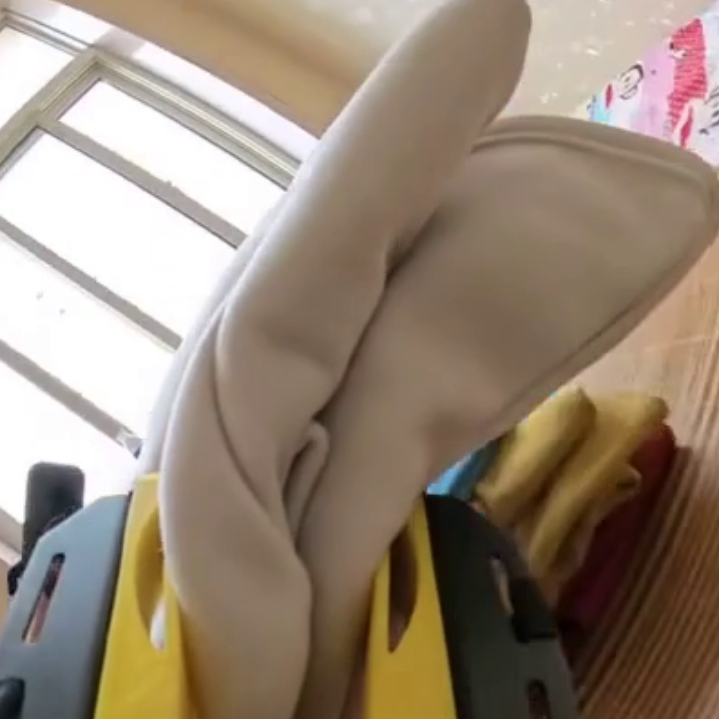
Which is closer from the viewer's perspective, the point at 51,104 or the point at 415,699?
the point at 415,699

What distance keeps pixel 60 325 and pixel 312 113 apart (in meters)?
1.222

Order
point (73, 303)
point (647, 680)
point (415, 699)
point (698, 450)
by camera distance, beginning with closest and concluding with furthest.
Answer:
point (415, 699) < point (647, 680) < point (698, 450) < point (73, 303)

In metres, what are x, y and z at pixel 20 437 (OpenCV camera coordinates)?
(-1.199, 0.228, 1.533)

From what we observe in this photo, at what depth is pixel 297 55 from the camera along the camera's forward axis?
74.49 inches

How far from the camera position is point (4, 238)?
166.0 centimetres

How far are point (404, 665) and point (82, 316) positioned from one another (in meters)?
1.926

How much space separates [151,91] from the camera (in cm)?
192.3

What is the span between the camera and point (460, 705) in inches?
2.40

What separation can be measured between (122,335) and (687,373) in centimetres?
171.2

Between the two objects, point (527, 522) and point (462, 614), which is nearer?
point (462, 614)

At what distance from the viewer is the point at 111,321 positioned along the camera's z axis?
5.641 ft

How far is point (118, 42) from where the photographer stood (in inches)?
71.83

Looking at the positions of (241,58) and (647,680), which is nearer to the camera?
(647,680)

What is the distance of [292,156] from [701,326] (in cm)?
173.5

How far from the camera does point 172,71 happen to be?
1856 mm

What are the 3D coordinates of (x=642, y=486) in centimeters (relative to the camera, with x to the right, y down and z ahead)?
(25.3, 9.7, 41.1)

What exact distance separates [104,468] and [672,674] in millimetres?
1743

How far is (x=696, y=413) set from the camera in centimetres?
46.2

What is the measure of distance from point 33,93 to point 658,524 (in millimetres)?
2578

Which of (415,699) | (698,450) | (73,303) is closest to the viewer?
(415,699)

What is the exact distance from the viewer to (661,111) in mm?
991

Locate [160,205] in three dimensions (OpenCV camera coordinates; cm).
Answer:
(-73.8, -62.2, 185.9)
